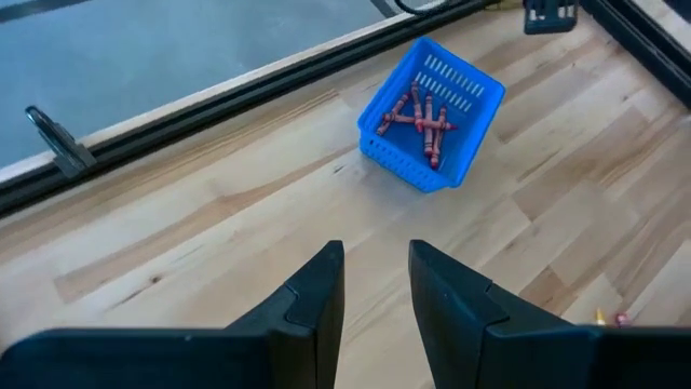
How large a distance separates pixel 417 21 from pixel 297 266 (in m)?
0.356

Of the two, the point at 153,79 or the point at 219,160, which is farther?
the point at 153,79

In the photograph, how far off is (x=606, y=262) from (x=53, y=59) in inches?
69.51

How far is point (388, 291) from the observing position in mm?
334

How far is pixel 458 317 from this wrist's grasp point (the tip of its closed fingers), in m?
0.042

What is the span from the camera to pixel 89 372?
1.41 inches

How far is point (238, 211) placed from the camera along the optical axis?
0.333m

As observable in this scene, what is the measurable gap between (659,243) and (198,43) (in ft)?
5.249

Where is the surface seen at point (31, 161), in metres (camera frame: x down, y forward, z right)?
(-0.031, 0.303, -0.277)

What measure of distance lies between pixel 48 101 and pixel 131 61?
31.7 centimetres

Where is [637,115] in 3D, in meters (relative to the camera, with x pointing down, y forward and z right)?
(-0.119, 0.503, 0.421)

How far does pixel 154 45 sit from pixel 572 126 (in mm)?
1527

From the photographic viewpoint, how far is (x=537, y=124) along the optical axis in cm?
45.5

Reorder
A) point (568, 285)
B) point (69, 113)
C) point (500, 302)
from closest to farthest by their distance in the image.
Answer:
point (500, 302)
point (568, 285)
point (69, 113)

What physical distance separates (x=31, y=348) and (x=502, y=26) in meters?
0.610

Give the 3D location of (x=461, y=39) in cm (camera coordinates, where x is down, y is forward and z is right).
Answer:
(-22.1, 48.7, 15.9)

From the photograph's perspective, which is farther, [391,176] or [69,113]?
[69,113]

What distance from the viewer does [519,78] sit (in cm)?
48.1

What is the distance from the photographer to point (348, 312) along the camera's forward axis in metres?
0.319

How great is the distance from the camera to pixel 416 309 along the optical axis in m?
0.097

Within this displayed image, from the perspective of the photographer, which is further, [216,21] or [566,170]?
[216,21]

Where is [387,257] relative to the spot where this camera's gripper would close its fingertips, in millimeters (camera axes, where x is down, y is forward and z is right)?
(41, 236, 29)

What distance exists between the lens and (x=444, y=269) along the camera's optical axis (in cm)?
8.3

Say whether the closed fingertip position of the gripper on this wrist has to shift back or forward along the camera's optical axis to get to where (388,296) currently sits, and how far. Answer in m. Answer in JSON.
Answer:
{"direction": "forward", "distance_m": 0.222}

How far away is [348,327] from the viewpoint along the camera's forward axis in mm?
314

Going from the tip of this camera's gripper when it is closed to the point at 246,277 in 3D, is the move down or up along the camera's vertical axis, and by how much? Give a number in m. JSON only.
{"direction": "down", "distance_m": 0.053}

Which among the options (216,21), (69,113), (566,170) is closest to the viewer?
(566,170)
